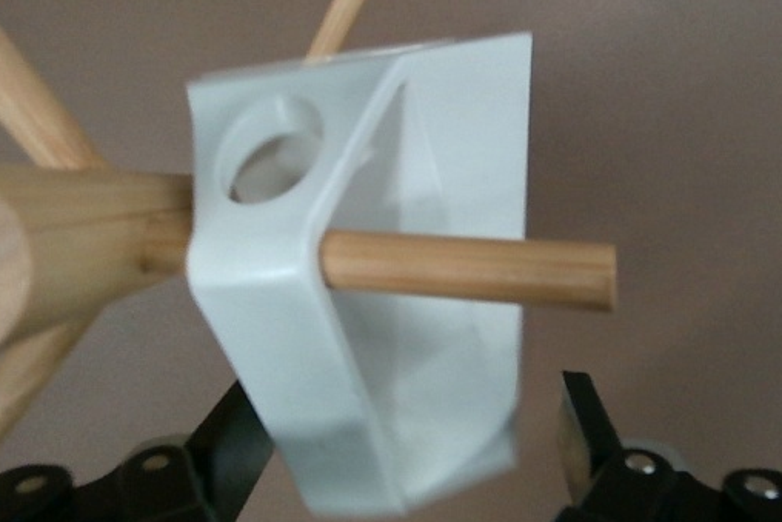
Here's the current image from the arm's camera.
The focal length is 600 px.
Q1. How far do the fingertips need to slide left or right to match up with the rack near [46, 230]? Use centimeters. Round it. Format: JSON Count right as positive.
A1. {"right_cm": -4}

